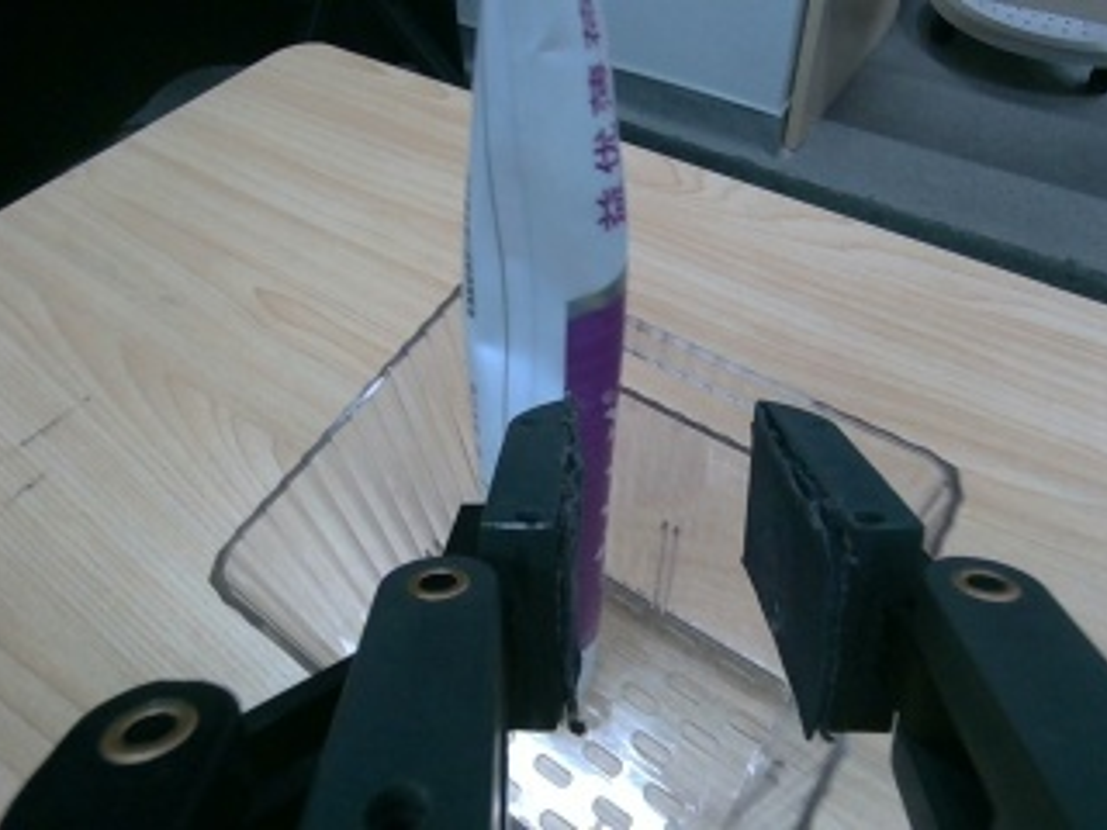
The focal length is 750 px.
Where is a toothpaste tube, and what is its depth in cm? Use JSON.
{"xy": [548, 198], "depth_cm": 13.3}
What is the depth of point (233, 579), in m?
0.139
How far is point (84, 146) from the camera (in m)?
1.324
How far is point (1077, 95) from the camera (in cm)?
152.1
